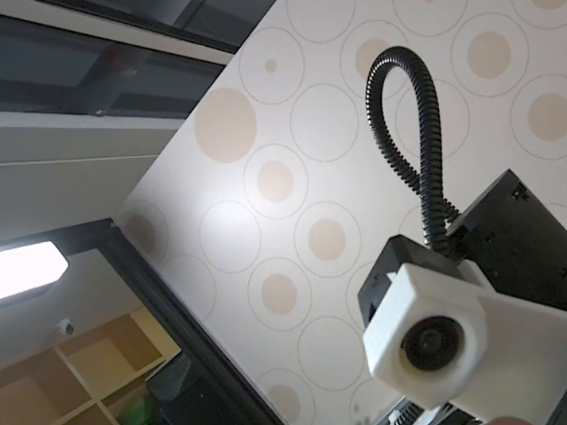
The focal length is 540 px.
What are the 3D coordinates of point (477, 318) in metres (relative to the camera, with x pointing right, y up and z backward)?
(0.061, -0.031, -0.161)

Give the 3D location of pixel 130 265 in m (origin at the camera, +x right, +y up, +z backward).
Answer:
(-0.216, -0.071, -0.902)

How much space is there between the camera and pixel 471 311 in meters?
0.161

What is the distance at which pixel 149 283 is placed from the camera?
0.895 m

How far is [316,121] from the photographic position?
77.0 cm

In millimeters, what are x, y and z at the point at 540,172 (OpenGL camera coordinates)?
(335, 47, -640)

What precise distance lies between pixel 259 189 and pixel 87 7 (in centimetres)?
169.2

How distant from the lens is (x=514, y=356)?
0.574 feet

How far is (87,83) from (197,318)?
7.459 ft

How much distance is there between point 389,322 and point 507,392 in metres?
0.051

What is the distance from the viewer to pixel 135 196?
3.001ft

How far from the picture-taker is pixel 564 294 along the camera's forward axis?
0.762ft

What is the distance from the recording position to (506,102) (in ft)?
2.129

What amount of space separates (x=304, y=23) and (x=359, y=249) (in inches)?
12.36

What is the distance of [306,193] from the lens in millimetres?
789

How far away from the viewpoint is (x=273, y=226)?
81.9 centimetres

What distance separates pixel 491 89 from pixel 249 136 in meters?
0.360
